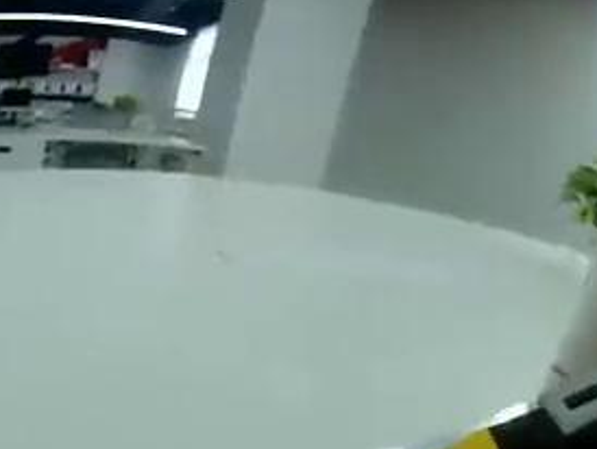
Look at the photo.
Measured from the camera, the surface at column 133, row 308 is 24.1 cm away.
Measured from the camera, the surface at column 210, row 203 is 61.3 cm away.
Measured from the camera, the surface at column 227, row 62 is 279.1 cm away.
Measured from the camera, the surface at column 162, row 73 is 464.9 cm away.
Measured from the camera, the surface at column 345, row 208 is 86.8 cm away.
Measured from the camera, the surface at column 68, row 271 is 27.7 cm away.
